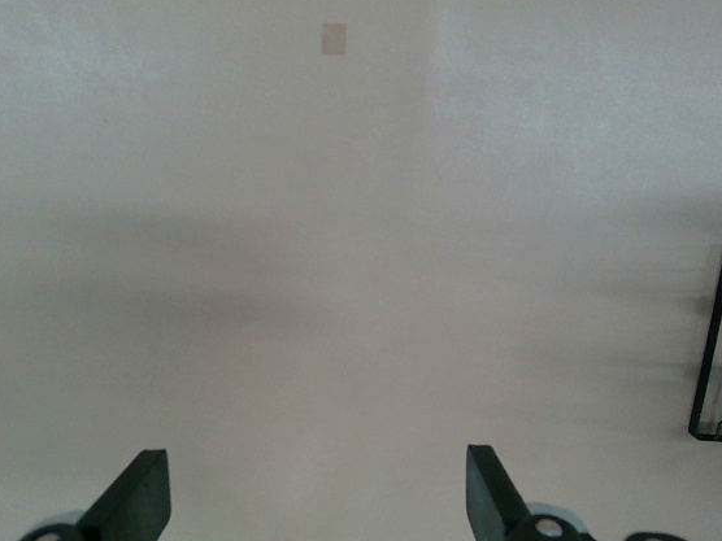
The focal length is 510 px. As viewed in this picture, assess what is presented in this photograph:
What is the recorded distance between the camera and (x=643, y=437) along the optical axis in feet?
1.936

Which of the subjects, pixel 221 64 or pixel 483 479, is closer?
pixel 483 479

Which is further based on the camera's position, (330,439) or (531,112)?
(330,439)

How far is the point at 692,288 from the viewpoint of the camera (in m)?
0.550

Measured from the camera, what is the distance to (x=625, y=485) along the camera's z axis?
0.604 meters

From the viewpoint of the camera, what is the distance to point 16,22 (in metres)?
0.500

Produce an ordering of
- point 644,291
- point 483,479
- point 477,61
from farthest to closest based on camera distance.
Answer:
1. point 644,291
2. point 477,61
3. point 483,479

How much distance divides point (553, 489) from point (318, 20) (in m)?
0.593

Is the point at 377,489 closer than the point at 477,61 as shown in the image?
No

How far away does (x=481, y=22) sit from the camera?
494 mm

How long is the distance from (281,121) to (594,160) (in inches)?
12.86

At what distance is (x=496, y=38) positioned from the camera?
1.629 ft

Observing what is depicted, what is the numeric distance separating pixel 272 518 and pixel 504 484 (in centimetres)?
57.9

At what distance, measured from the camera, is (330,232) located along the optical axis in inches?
21.39

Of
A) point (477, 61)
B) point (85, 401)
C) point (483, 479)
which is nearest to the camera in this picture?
point (483, 479)

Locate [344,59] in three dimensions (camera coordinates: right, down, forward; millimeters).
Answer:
(-16, -213, 504)

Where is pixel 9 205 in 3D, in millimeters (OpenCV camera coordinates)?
(-387, -72, 542)

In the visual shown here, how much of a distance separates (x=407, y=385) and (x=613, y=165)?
325mm

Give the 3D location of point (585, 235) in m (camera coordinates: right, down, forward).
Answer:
(0.239, -0.038, 0.539)

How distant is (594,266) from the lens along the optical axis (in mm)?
547

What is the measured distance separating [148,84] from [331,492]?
50.9 centimetres

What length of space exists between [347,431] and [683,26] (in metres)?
0.552

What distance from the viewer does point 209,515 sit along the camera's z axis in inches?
24.61
